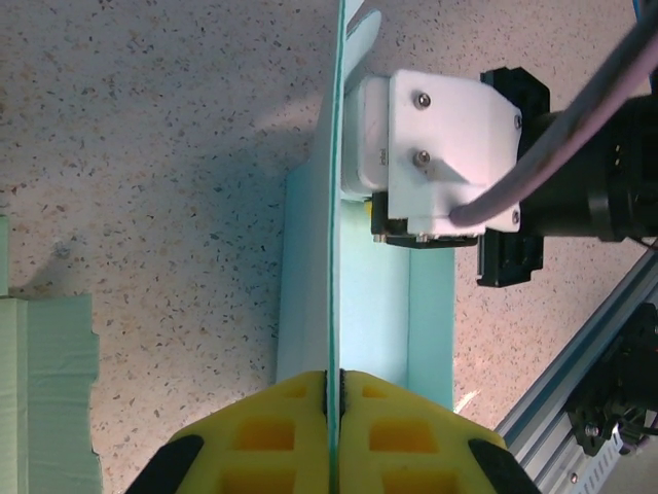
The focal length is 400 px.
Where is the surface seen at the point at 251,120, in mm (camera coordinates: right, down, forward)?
(-45, -74, 234)

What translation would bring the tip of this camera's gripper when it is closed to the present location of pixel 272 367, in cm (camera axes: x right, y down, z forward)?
(-3.5, 3.9, 14.7)

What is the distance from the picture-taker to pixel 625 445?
455 millimetres

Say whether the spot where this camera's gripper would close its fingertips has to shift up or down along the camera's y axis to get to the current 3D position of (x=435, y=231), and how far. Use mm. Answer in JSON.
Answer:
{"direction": "up", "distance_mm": 39}

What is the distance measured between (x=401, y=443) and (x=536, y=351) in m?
0.358

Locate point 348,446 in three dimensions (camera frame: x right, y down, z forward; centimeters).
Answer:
(0.3, 3.0, 6.0)

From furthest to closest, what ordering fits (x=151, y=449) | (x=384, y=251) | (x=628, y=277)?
1. (x=628, y=277)
2. (x=384, y=251)
3. (x=151, y=449)

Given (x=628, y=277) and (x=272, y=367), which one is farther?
(x=628, y=277)

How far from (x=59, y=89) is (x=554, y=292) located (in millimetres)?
419

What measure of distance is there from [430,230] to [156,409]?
0.171 metres

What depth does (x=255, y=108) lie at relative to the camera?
0.772 ft

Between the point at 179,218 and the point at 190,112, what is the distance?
58mm

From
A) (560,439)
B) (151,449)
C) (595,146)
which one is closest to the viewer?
(595,146)

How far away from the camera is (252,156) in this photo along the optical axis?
235 millimetres

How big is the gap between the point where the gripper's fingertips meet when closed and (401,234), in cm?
6.9

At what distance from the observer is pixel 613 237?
0.515ft

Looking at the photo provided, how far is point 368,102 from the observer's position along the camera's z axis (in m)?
0.136

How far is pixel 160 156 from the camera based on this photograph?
0.685 feet

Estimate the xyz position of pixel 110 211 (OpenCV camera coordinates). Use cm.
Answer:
(-10.8, -1.7, 19.7)

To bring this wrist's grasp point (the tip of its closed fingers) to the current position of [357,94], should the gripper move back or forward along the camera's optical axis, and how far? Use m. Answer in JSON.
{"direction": "forward", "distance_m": 0.046}

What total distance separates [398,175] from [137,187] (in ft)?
0.456

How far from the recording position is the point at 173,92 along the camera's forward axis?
0.696ft

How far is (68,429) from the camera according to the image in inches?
6.22

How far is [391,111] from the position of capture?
13.8 cm

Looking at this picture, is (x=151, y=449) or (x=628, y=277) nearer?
(x=151, y=449)

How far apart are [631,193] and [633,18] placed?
0.492 metres

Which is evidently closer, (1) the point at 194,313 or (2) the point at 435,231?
(2) the point at 435,231
